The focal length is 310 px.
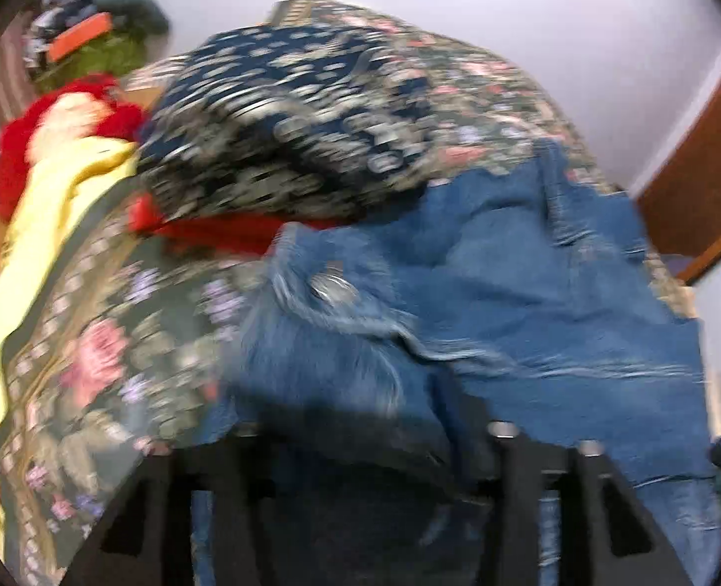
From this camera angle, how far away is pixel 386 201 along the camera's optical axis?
19.2cm

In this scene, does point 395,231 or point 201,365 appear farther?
point 395,231

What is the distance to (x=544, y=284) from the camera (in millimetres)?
204

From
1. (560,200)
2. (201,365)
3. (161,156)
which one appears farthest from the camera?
(560,200)

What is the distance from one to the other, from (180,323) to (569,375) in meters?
0.232

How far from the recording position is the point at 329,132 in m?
0.156

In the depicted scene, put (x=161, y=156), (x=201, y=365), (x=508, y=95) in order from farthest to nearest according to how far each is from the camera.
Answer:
(x=508, y=95) → (x=201, y=365) → (x=161, y=156)

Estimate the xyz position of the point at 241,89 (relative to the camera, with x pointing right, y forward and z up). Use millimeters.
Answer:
(-65, 127, 108)

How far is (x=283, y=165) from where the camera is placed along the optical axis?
166 mm

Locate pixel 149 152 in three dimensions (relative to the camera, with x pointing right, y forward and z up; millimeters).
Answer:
(-117, 125, 77)

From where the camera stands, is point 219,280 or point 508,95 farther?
point 508,95

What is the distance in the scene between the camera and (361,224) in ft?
0.656

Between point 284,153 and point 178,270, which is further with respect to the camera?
point 178,270

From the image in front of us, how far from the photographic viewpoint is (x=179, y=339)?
155mm

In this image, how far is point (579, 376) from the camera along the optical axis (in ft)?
0.469

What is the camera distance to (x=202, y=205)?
0.166 meters

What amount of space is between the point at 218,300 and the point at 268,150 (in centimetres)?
9.9

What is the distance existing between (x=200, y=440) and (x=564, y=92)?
1813mm

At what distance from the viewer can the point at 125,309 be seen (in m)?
0.154

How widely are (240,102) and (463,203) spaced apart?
0.521 ft

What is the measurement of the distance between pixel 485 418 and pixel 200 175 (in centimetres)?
18.0

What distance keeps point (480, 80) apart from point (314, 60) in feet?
1.345

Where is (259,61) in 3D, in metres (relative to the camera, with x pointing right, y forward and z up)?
(-0.077, 0.171, 0.172)
